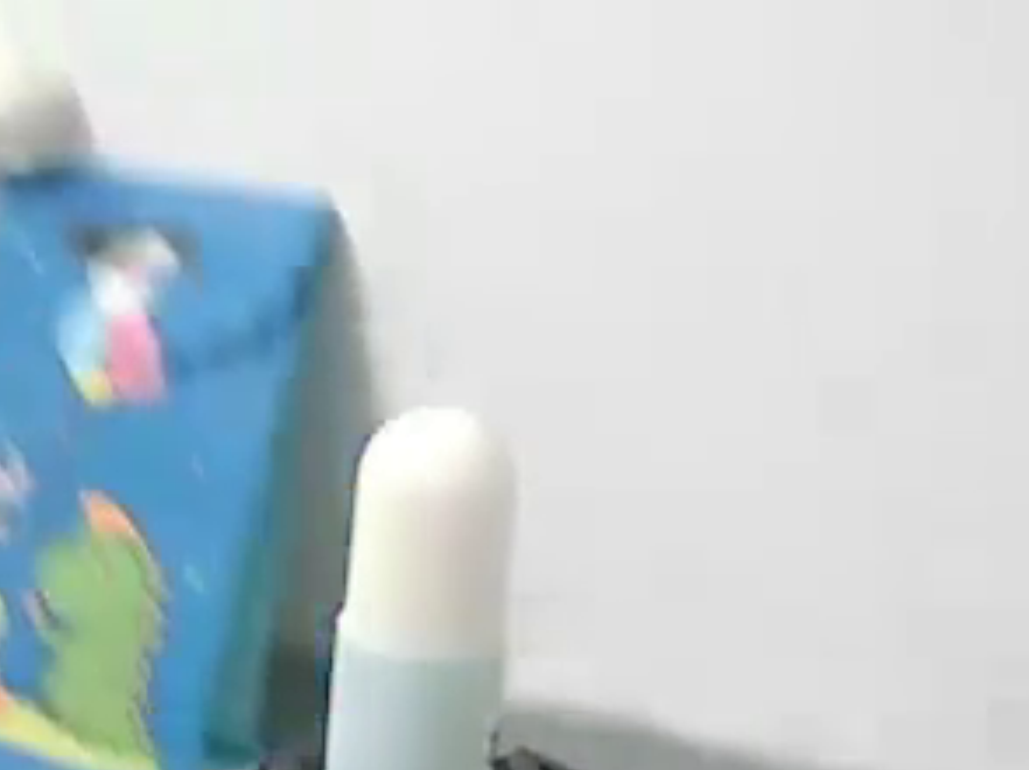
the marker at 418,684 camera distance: 120 millimetres
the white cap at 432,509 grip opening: 12 millimetres
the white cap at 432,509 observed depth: 118 millimetres
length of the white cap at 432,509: 19 millimetres
